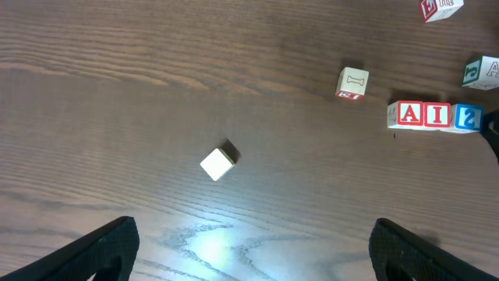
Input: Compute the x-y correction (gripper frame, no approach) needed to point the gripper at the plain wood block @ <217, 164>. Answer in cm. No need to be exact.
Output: left 4 cm; down 9 cm
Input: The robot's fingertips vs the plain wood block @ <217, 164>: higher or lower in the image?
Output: lower
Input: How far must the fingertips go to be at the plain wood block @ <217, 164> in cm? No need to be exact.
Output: 23 cm
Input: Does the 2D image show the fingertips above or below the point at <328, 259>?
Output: above
